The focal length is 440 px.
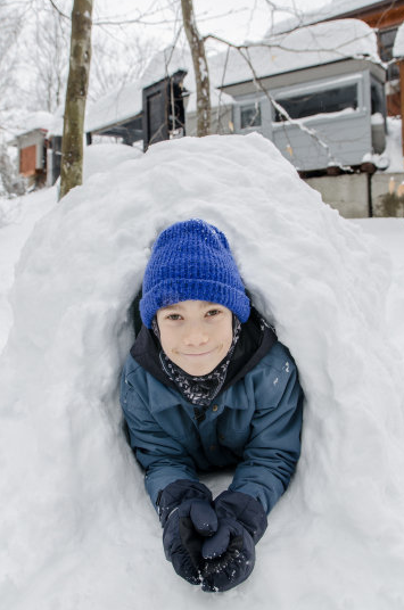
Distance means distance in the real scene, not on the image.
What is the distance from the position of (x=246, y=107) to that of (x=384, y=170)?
3076mm

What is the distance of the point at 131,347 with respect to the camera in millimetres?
1644

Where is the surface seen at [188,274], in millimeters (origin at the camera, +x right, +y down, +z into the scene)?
(-43, -93, 1354)

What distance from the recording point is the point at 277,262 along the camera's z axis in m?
1.58

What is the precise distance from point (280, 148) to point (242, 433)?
8062 millimetres

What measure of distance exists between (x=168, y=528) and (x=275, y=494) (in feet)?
1.23

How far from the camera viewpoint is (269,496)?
139 cm

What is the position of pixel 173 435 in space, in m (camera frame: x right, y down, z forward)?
(-0.10, 0.46, 1.55)

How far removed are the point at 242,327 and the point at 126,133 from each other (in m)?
13.2

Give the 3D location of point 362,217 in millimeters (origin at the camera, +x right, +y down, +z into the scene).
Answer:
(2724, -1479, 7516)

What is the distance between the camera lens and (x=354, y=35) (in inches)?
276

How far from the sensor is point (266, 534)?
1.38 metres

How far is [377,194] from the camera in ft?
24.4

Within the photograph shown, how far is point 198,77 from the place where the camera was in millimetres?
5482

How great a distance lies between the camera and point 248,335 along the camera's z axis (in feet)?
5.16

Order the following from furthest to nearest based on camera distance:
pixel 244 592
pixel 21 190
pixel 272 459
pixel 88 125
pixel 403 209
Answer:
pixel 21 190 > pixel 88 125 > pixel 403 209 > pixel 272 459 > pixel 244 592

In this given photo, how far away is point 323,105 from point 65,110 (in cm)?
695

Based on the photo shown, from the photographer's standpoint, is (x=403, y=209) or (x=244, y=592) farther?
(x=403, y=209)

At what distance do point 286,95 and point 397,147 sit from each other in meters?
2.26

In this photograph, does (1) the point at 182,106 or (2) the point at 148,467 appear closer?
(2) the point at 148,467

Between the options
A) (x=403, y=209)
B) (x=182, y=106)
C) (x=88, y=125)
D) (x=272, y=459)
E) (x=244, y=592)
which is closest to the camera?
(x=244, y=592)

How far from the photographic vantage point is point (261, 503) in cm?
134
